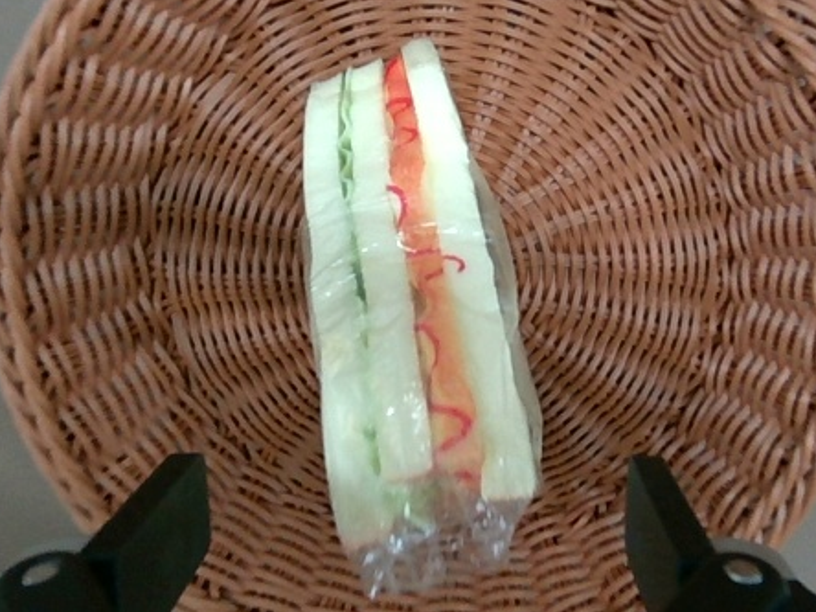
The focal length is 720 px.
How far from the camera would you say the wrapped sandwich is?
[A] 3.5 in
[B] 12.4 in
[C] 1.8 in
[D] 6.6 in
D
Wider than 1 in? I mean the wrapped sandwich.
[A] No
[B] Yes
B
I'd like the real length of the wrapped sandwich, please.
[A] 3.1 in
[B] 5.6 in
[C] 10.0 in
B
